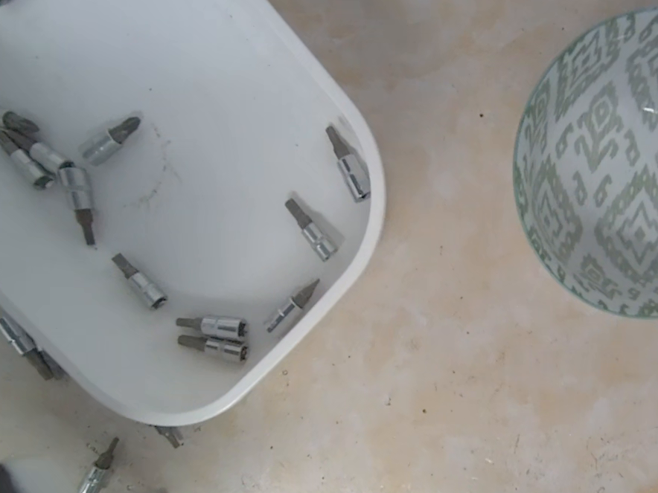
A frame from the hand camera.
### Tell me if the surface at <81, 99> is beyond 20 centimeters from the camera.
Yes.

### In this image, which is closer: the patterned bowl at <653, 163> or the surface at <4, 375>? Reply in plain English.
I'd say the patterned bowl at <653, 163>.

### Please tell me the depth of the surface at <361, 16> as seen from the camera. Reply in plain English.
Roughly 28 centimeters from the viewpoint.

